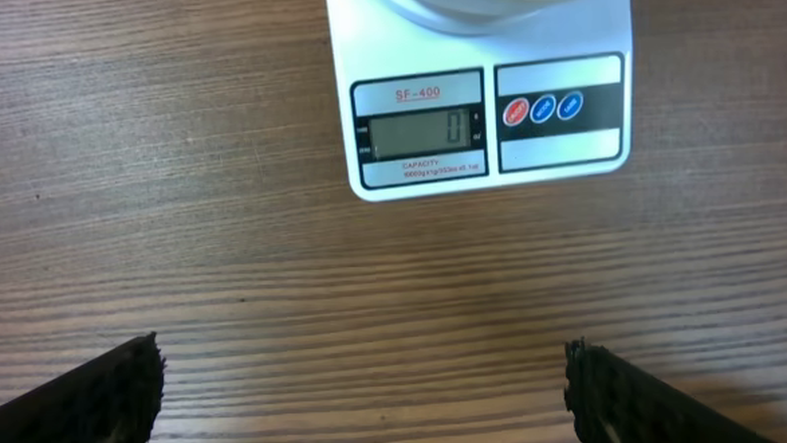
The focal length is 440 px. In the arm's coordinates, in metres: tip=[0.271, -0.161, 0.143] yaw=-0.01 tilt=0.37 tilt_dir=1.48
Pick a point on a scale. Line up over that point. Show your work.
Scale: pixel (481, 116)
Spot straight below the gripper: (363, 245)
Gap right in the image ~ 0.060 m
Gap up in the image ~ 0.071 m
Image right, in the arm's axes = (cos(yaw), sin(yaw)) = (cos(-0.01), sin(-0.01)) = (1.000, -0.010)
Image up, in the arm's axes = (-sin(yaw), cos(yaw)) = (0.010, 1.000)
Move = gap right * image right + gap up * image up = 0.060 * (1.000, -0.010) + 0.071 * (0.010, 1.000) = (0.061, 0.070) m
New position = tip + move = (0.271, -0.161) + (0.061, 0.070) = (0.332, -0.091) m
Length of the move = sqrt(0.061**2 + 0.070**2) = 0.093 m
Lined up already (within 0.02 m)? 0.093 >= 0.02, so no
